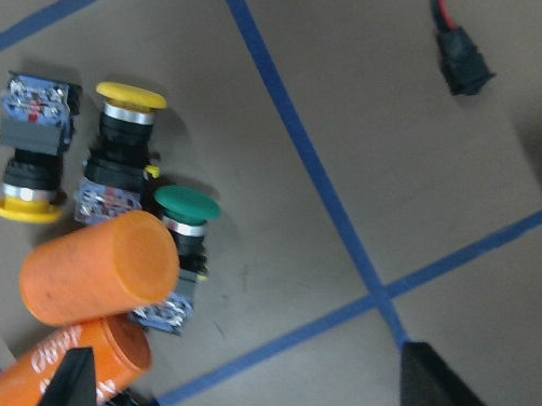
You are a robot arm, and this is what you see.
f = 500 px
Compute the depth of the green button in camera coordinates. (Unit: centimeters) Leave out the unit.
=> 27.3
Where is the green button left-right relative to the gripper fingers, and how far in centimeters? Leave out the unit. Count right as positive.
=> -2.2
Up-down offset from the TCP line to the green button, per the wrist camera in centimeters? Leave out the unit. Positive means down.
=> -2.8
